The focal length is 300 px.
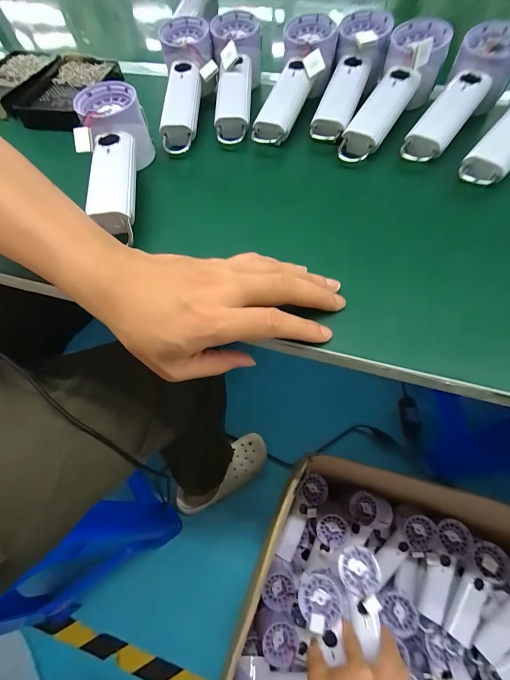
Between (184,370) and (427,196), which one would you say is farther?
(427,196)

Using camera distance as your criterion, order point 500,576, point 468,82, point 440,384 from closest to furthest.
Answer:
point 440,384, point 468,82, point 500,576

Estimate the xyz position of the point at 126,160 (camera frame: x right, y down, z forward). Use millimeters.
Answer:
(-145, -201, 344)

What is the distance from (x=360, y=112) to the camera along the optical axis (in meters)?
0.336

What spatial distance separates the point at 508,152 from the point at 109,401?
1.713 feet

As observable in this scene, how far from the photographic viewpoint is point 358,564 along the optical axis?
46.5cm

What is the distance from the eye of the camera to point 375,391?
0.900 m

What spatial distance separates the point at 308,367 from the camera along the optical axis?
888mm

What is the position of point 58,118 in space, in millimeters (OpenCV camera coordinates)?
(-250, -280, 389)

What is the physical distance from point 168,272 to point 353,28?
39.2cm

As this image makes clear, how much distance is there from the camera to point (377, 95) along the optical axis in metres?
0.339

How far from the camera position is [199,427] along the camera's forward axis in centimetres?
54.8

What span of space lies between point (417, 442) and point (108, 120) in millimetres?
981

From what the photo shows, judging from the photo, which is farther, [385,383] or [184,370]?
[385,383]

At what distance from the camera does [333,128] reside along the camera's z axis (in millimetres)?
333

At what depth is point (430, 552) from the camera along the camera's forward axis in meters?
0.560

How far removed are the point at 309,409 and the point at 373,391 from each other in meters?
0.204

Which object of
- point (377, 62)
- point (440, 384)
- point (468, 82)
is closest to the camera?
point (440, 384)

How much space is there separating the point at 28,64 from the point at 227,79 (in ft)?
1.008

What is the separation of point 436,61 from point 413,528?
727mm

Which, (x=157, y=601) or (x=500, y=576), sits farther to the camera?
(x=157, y=601)

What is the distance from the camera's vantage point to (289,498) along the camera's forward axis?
0.447m

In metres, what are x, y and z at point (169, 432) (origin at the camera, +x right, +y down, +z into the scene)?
(-0.130, 0.143, 0.447)
